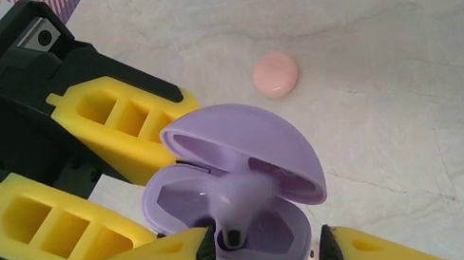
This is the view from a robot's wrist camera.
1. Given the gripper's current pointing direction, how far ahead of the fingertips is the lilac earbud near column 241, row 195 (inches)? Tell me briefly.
Approximately 0.5 inches.
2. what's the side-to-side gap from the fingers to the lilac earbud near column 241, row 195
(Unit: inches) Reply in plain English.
Roughly 0.3 inches to the left for the lilac earbud near column 241, row 195.
